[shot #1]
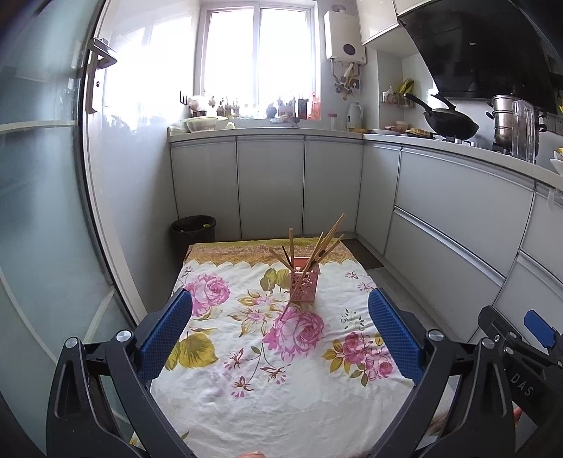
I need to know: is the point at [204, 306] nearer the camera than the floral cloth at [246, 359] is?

No

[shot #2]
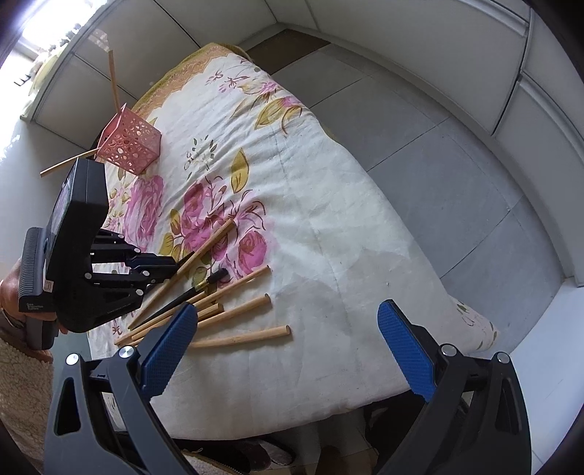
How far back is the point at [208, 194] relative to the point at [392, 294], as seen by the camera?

My estimate is 0.10 metres.

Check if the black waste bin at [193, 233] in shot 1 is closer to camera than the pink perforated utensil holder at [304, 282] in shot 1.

No

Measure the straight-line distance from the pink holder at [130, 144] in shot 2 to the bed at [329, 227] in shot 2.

Roughly 0.33 metres in a straight line.

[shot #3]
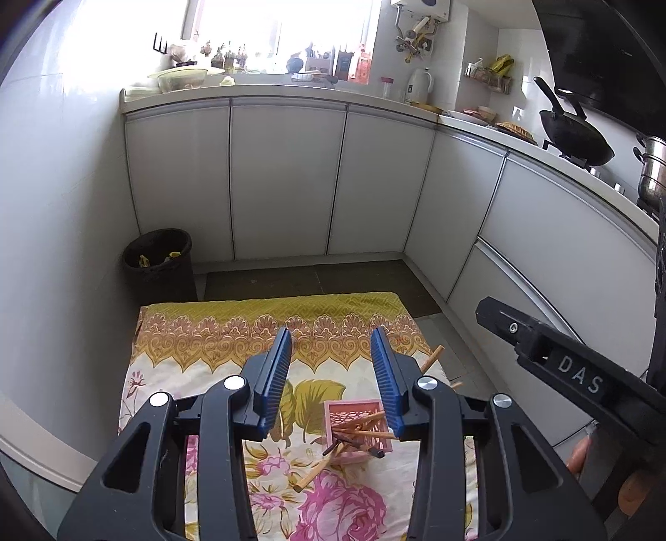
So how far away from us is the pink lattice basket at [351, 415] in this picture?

Close to 0.30 metres.

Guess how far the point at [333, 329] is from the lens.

0.52 metres, roughly.

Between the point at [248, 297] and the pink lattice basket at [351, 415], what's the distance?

approx 0.79 metres

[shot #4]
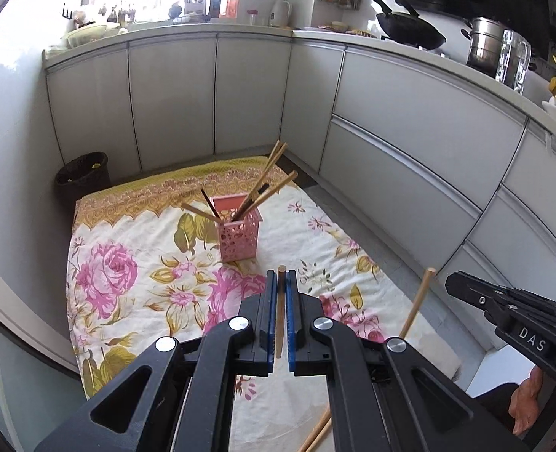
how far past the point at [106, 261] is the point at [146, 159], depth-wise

Estimated 0.62 metres.

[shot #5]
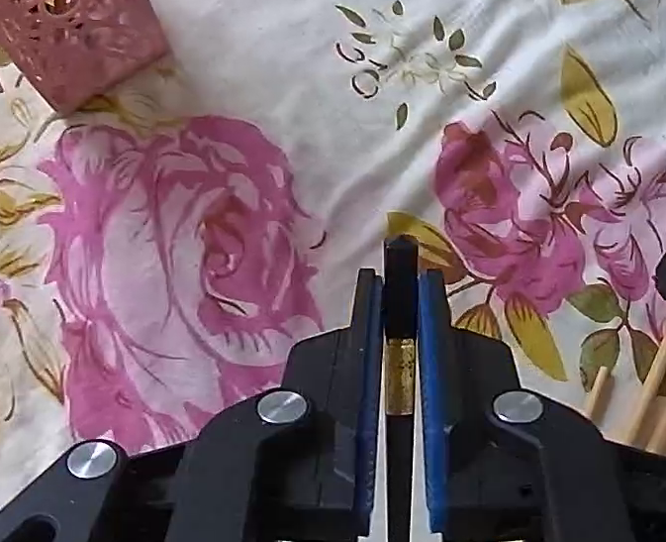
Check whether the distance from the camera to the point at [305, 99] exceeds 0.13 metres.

Yes

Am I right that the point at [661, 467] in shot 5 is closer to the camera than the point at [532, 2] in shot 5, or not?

Yes

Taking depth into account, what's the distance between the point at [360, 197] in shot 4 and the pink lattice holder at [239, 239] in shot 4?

roughly 0.71 metres

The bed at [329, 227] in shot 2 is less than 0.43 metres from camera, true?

Yes

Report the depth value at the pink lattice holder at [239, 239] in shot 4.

0.40 metres from the camera.

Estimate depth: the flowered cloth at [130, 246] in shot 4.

About 0.42 metres from the camera.

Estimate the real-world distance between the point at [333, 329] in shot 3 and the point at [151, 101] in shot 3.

0.89 metres or so.

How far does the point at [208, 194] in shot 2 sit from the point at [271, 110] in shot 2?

About 0.12 metres apart.

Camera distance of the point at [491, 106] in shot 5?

It's 0.26 metres away.

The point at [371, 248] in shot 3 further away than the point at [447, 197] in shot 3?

Yes

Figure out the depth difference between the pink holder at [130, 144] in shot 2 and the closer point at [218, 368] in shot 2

I'd say 0.08 metres.

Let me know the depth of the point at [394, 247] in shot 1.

1.07 metres or so.

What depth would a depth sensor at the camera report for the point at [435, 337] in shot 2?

Looks like 0.13 metres.

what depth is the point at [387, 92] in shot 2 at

Close to 0.53 metres.

